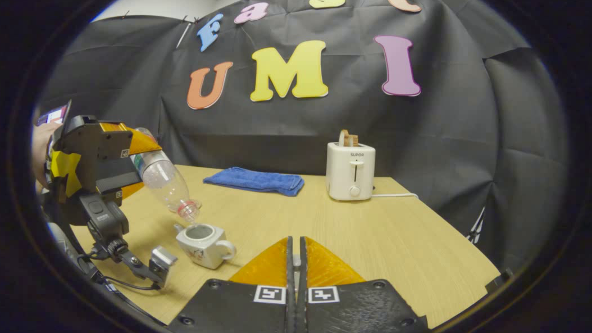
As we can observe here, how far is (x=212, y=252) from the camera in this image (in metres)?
0.192

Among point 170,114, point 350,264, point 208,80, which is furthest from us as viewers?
point 170,114

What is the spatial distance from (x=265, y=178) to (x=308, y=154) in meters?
0.210

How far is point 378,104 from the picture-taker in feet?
1.873

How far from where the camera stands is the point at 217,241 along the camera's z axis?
0.204 m

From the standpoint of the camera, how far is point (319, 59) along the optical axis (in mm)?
611

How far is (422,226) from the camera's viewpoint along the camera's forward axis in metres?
0.298

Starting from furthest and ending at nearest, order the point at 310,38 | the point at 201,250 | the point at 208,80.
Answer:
the point at 208,80, the point at 310,38, the point at 201,250

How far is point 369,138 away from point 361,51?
410 millimetres

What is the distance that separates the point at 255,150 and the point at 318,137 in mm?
291

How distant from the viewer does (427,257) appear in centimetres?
19.5

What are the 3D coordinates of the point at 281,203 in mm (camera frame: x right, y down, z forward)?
(-41, 115, 477)

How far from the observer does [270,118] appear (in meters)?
0.742

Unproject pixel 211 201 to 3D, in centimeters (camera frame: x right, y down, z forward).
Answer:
(-24.2, 11.5, 46.3)

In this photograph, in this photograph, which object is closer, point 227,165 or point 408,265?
point 408,265

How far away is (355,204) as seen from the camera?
462 mm

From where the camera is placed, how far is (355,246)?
10.61 inches

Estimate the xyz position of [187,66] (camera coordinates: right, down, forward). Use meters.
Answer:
(-0.734, -0.746, 0.847)

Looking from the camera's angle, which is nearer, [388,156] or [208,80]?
[388,156]

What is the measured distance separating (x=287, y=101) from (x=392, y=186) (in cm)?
56.5

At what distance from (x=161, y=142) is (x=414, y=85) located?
56.75 inches

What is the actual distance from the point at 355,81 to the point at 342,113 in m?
0.157
